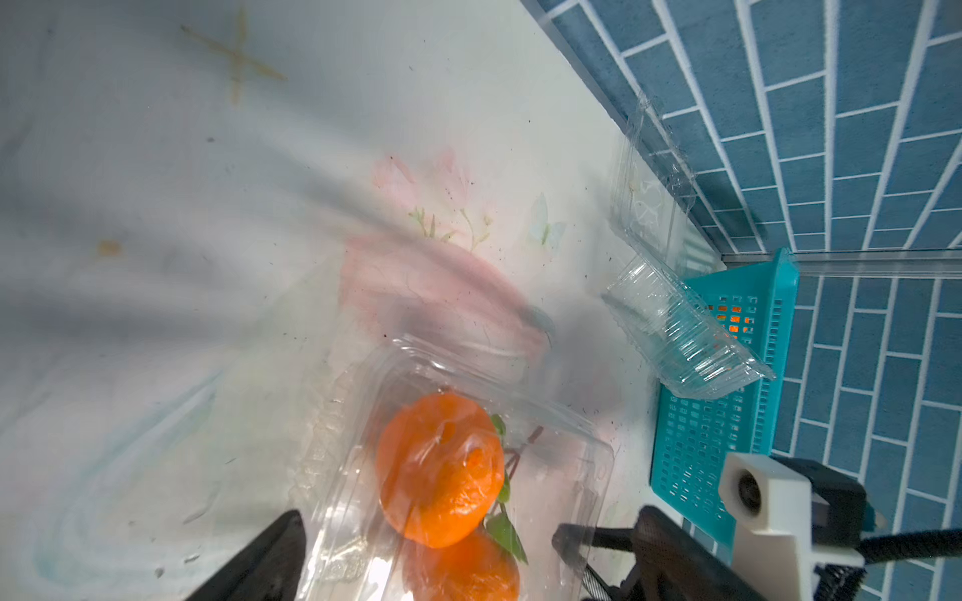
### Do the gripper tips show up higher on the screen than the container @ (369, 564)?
Yes

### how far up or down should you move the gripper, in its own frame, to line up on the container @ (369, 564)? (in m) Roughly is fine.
0.09 m down

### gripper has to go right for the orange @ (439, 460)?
No

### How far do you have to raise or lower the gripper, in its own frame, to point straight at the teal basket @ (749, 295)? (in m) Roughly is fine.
0.06 m down

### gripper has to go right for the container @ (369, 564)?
No

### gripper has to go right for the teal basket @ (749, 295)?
Yes

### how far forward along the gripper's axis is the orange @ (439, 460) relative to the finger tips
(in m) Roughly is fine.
About 0.04 m

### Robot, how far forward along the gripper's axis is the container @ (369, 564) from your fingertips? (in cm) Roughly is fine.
About 4 cm

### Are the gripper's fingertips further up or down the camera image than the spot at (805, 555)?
Up

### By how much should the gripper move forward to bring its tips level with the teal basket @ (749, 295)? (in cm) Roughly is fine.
About 29 cm

